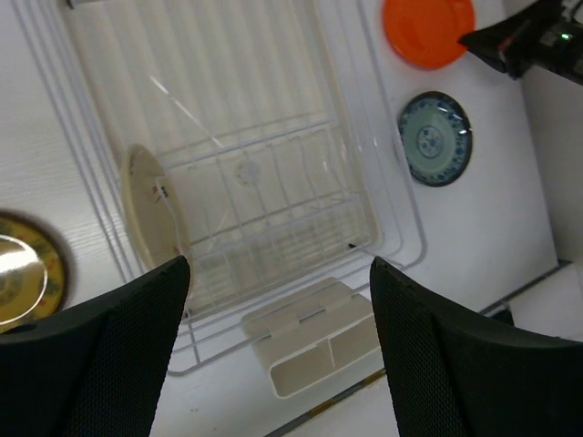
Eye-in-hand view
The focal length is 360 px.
Of the yellow plate at column 24, row 278 and the beige plate at column 150, row 215, the object located farther from the end-effector's fingertips is the yellow plate.
Direction to move the gripper sideways, away from the rack at column 400, row 228: left.
Compared with the rack at column 400, row 228, the beige plate at column 150, row 215 is, in distance from the camera, closer.
